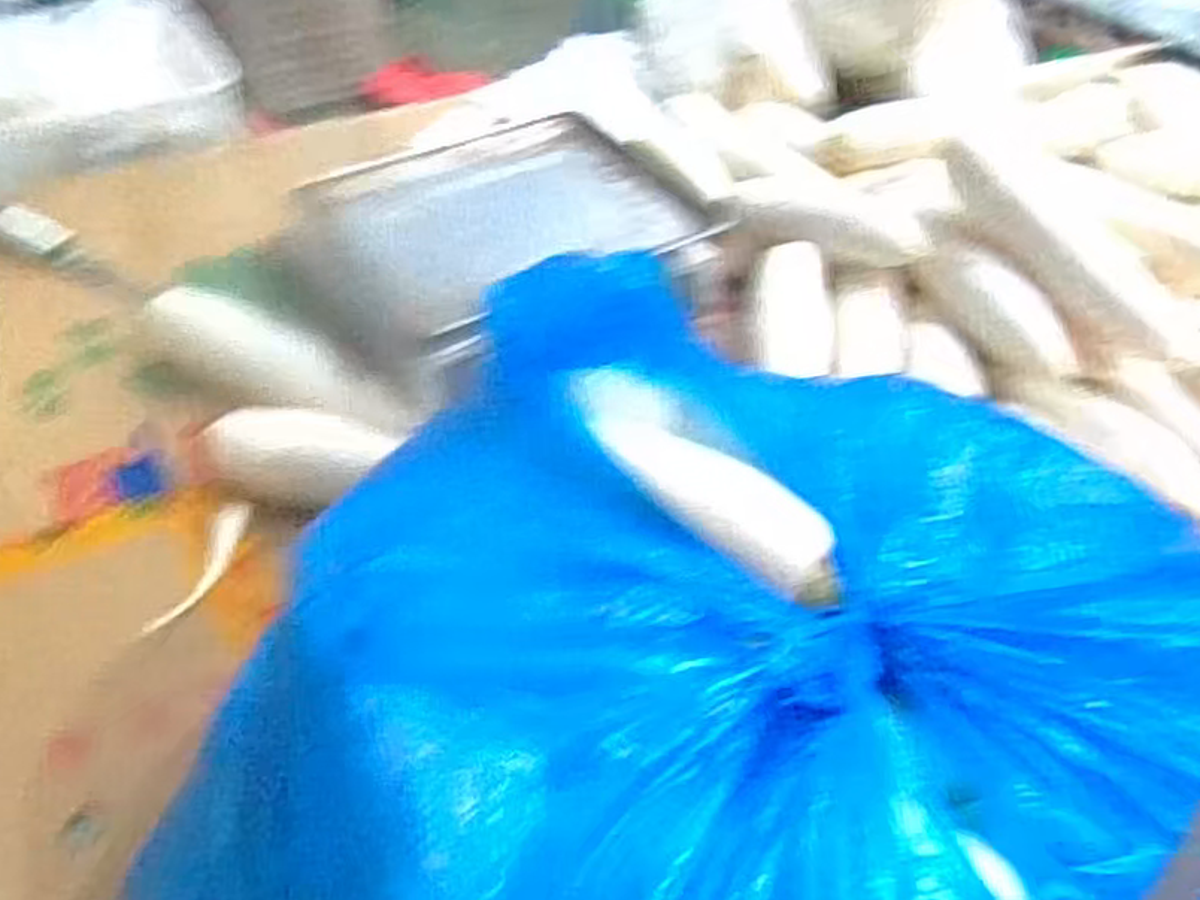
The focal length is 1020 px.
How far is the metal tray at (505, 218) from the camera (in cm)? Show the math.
Edges: (310, 291), (686, 185)
Real size ≈ 36.2 cm
Size in pixels = sqrt((686 - 310)^2 + (291 - 185)^2) = 391 px
Depth = focal length * real size / size in pixels = 1020 * 36.2 / 391 = 94.4 cm
